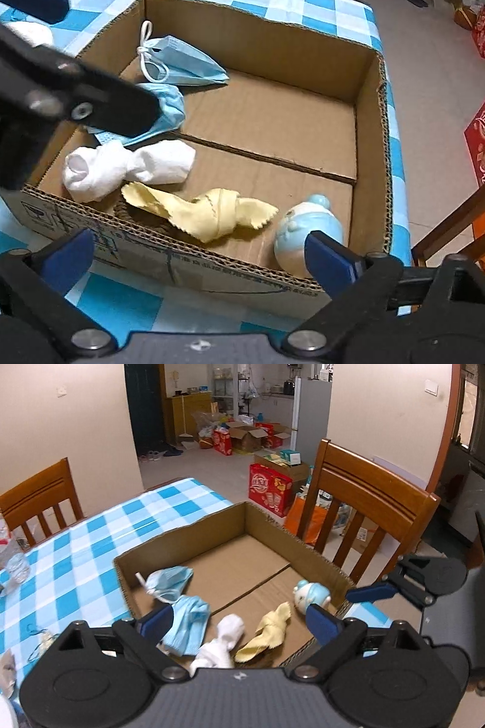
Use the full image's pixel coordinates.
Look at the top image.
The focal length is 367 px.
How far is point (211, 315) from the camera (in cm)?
22.5
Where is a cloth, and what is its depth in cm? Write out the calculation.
Pixel: (207, 204)
Endpoints: (146, 211), (271, 220)
Size in pixels = √((271 - 146)² + (220 - 211)²) = 125 px
Real size ≈ 8.6 cm
Depth = focal length × real size / size in pixels = 367 × 8.6 / 125 = 25.2 cm
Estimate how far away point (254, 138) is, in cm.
31.6
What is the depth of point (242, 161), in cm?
29.8
